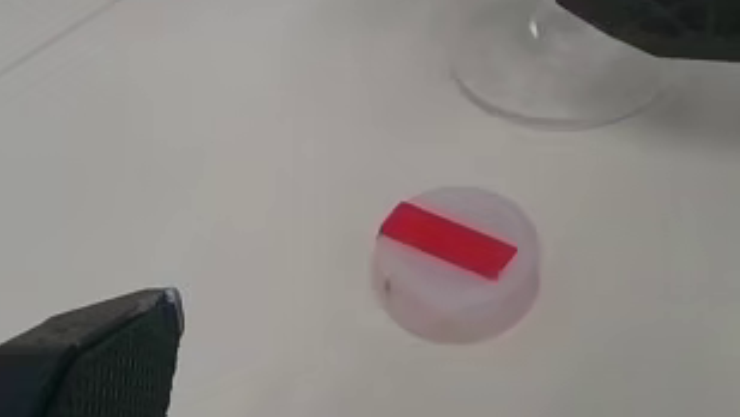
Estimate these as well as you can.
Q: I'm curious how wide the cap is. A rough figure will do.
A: 4 centimeters
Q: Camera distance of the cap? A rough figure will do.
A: 21 centimeters
